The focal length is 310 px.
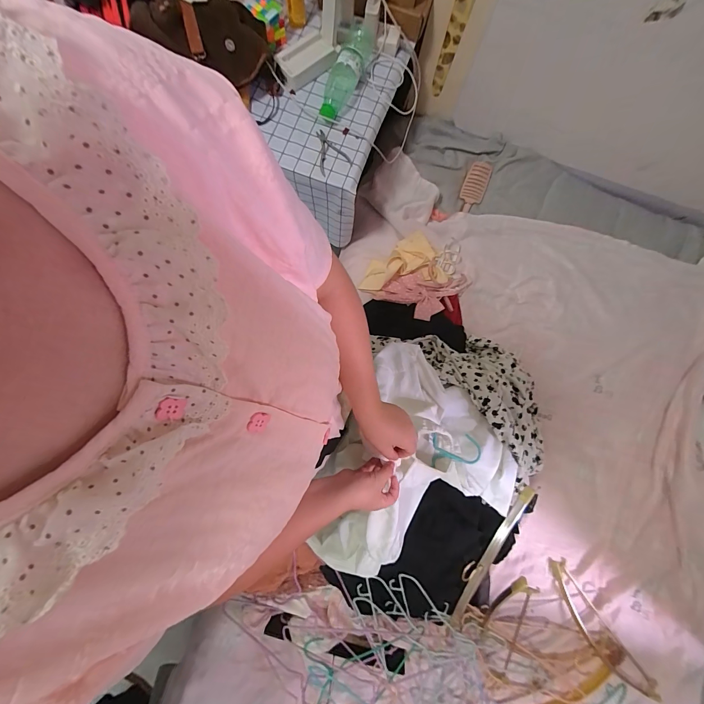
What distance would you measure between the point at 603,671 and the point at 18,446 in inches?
49.38

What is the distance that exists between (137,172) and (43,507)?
0.17m

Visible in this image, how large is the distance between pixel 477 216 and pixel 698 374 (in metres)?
0.75

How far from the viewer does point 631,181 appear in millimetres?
939

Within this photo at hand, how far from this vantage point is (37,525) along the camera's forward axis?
145mm

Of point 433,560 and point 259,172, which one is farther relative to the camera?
point 433,560

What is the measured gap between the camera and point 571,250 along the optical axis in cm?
94.1

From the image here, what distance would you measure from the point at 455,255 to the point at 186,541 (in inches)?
36.66

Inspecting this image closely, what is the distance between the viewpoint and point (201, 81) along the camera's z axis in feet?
0.59

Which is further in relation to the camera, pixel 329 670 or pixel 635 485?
pixel 635 485

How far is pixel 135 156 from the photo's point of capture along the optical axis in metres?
0.15

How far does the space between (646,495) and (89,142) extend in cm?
124.1

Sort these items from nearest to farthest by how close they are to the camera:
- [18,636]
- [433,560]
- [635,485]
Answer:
[18,636], [433,560], [635,485]

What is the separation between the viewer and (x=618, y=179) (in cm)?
94.9

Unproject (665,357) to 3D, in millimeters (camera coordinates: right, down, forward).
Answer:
(884, 15, 888)

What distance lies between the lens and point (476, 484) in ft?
2.16

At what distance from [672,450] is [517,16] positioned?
3.884 feet

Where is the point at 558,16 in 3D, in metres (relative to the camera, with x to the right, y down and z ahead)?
(0.459, -0.748, 0.701)

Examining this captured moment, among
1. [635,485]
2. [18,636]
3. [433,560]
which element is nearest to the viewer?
[18,636]

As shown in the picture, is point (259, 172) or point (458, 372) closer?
point (259, 172)

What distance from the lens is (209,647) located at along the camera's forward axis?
2.546 feet

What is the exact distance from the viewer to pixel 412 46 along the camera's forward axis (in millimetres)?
739

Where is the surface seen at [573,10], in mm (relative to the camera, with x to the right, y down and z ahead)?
(479, -739, 681)
